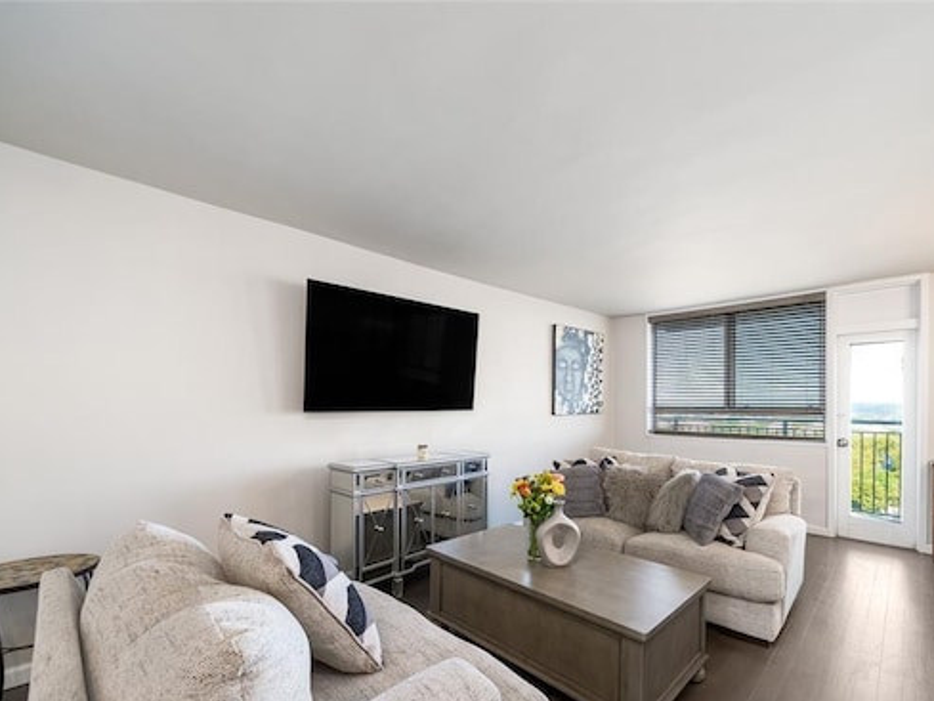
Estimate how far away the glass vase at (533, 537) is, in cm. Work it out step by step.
Opposite edges: (531, 518), (535, 562)
Actual size: about 22.7 cm
Size in the image = sqrt((535 - 531)^2 + (562 - 518)^2) = 44 px
Focal length: about 430 px
Distance from the camera = focal length * actual size / size in the image = 430 * 22.7 / 44 = 221.8 cm
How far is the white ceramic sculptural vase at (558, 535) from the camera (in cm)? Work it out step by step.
Opposite edges: (558, 503), (558, 567)
Actual size: about 32.4 cm
Size in the image = 567 - 503 = 64 px
Distance from the camera = focal length * actual size / size in the image = 430 * 32.4 / 64 = 217.7 cm
